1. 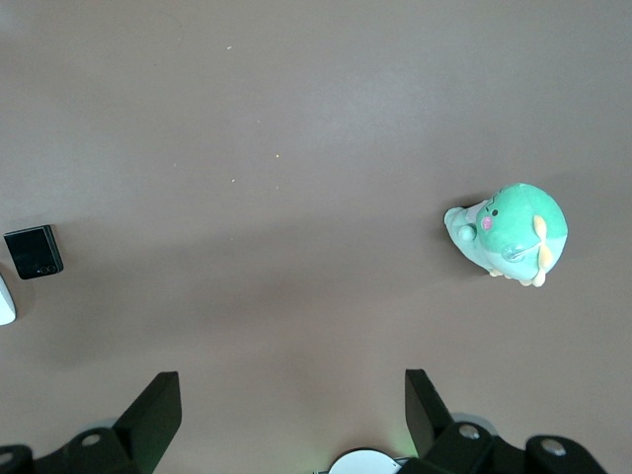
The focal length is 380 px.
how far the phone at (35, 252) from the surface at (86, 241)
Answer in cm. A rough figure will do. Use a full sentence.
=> In the real scene, the phone at (35, 252) and the surface at (86, 241) are separated by 8 cm, point to point.
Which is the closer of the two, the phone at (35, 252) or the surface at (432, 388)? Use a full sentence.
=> For the phone at (35, 252) versus the surface at (432, 388), closer to the camera is the surface at (432, 388).
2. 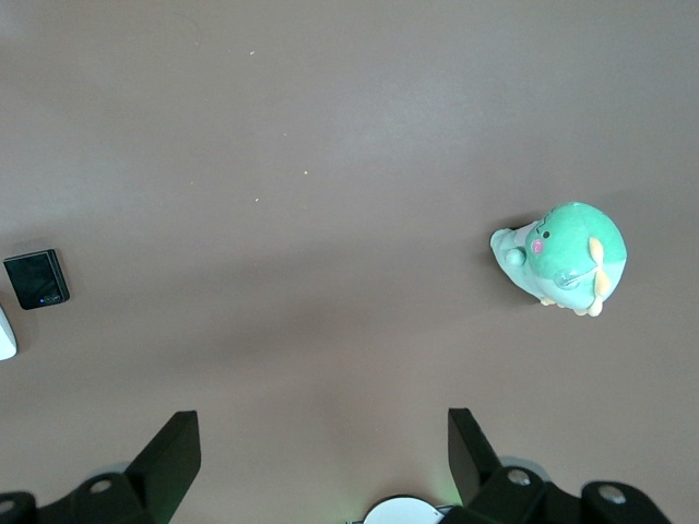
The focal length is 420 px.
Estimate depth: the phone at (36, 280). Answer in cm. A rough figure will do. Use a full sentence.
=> The camera sees the phone at (36, 280) at a depth of 64 cm.
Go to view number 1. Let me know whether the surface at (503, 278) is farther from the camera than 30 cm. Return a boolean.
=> true
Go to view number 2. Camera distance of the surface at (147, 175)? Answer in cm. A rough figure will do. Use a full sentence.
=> Along the camera's viewing axis, the surface at (147, 175) is 62 cm out.
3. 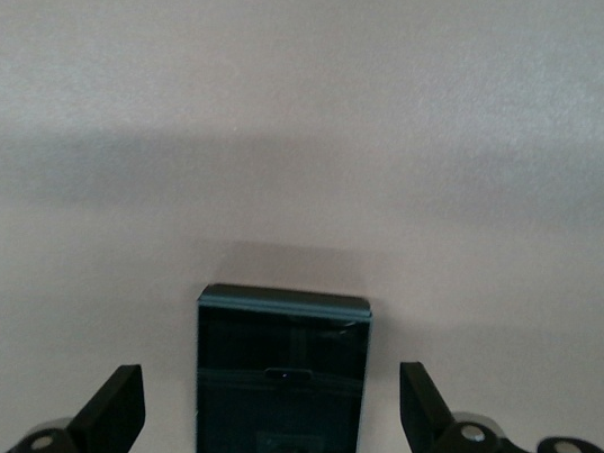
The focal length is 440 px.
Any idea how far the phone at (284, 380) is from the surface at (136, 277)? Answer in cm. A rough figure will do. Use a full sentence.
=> A straight line from the phone at (284, 380) to the surface at (136, 277) would be 8 cm long.
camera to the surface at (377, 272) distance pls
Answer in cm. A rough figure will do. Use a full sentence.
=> The range from the camera to the surface at (377, 272) is 18 cm.
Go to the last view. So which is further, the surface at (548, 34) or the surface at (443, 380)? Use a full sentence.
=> Comparing the surface at (548, 34) with the surface at (443, 380), the object at greater depth is the surface at (443, 380).
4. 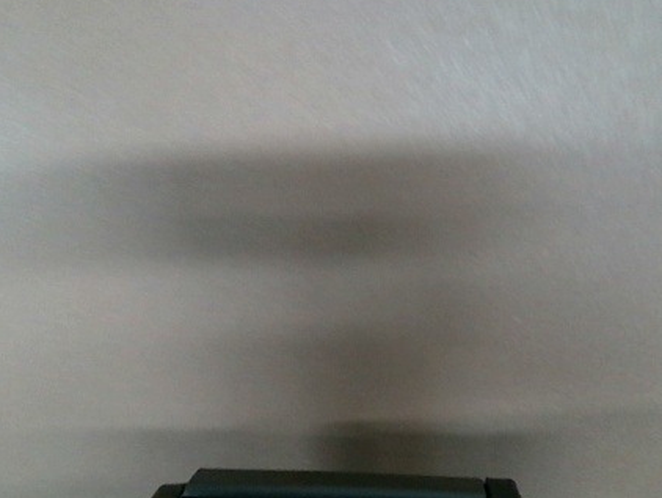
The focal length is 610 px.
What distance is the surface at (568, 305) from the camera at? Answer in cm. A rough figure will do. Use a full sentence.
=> From the viewpoint of this photo, the surface at (568, 305) is 16 cm away.
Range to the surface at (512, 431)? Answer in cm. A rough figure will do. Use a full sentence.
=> From the lens, the surface at (512, 431) is about 16 cm away.
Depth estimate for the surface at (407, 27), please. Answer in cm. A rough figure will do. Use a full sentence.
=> Measured from the camera, the surface at (407, 27) is 15 cm away.
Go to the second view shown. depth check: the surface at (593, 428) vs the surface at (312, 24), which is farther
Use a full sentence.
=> Given the surface at (593, 428) and the surface at (312, 24), the farther one from the lens is the surface at (593, 428).
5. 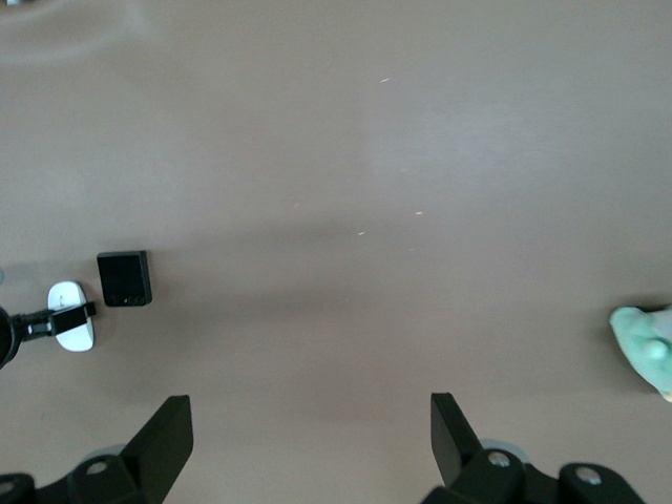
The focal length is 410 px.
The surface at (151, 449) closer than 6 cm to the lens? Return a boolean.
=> false
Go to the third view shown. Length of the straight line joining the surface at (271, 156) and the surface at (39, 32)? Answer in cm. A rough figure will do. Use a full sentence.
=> The direct distance between the surface at (271, 156) and the surface at (39, 32) works out to 11 cm.
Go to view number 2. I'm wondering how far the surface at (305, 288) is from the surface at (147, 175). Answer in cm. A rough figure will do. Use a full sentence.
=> Going straight from the surface at (147, 175) to the surface at (305, 288) covers 29 cm.
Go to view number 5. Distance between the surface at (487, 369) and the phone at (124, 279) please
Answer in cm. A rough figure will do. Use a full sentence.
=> Taking depth into account, the surface at (487, 369) and the phone at (124, 279) are 55 cm apart.
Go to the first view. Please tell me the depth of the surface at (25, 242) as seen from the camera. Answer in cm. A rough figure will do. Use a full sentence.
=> The range from the camera to the surface at (25, 242) is 63 cm.
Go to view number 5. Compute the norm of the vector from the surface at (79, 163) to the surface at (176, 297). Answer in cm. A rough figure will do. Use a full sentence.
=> In the real scene, the surface at (79, 163) and the surface at (176, 297) are separated by 25 cm, point to point.
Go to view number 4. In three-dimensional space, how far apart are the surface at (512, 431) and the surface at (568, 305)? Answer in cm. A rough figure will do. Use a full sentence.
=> The real-world distance between the surface at (512, 431) and the surface at (568, 305) is approximately 4 cm.
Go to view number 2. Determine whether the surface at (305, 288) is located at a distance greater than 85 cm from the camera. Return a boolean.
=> false
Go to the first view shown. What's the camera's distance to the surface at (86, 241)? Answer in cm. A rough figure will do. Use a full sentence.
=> The distance from the camera to the surface at (86, 241) is 65 cm.
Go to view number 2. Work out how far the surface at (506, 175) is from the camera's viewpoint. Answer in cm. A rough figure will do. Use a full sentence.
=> The surface at (506, 175) has a depth from the camera of 61 cm.
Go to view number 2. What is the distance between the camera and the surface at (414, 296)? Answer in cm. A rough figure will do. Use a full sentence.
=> The scene depth at the surface at (414, 296) is 65 cm.
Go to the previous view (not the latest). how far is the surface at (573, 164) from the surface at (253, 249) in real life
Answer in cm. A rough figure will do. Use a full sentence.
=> Measured in 3D, the distance from the surface at (253, 249) to the surface at (573, 164) is 9 cm.
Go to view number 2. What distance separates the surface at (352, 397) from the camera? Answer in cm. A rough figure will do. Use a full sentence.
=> The surface at (352, 397) appears at a camera distance of 68 cm.
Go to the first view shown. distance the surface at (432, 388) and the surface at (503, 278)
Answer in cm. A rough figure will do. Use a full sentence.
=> Between the surface at (432, 388) and the surface at (503, 278), the distance is 59 cm.
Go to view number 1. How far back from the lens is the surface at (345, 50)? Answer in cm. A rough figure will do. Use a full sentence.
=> The scene depth at the surface at (345, 50) is 58 cm.
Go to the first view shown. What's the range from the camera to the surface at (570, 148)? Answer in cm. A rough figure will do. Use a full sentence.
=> The depth of the surface at (570, 148) is 60 cm.
